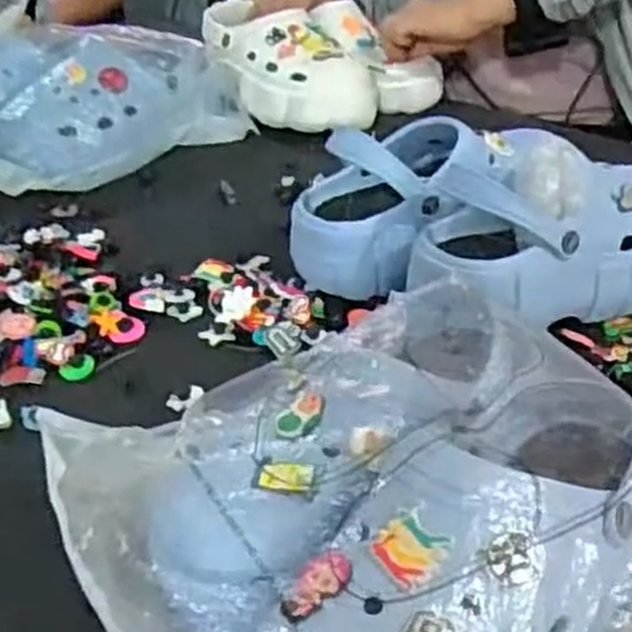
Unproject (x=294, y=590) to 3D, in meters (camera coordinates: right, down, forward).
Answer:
(-0.009, 0.112, 0.352)

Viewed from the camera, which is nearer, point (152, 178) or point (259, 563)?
point (259, 563)

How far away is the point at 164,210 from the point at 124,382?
0.856 feet

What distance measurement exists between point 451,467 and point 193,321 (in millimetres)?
346

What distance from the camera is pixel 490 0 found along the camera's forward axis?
0.937m

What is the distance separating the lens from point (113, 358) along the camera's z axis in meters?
0.641

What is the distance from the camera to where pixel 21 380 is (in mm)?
612

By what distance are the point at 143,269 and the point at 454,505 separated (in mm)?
440

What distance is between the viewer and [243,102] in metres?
0.969

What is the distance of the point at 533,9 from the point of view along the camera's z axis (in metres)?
0.912

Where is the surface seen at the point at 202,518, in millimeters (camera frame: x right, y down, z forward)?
(-50, 90, 386)

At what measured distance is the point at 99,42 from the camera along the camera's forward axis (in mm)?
924

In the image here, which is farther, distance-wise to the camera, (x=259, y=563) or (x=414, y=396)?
(x=414, y=396)

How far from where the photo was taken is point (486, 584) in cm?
34.4

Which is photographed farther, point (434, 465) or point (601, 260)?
point (601, 260)

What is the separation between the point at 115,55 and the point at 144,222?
0.202 m

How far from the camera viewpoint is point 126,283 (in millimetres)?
701

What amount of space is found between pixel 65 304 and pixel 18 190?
19.6cm

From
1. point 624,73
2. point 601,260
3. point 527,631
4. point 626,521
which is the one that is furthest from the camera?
point 624,73

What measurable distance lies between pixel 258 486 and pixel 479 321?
16.8cm

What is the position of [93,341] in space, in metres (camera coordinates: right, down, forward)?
(-0.161, 0.019, 0.644)

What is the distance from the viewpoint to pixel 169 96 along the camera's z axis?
3.000ft

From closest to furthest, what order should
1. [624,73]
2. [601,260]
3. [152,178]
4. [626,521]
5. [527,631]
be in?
[527,631], [626,521], [601,260], [152,178], [624,73]
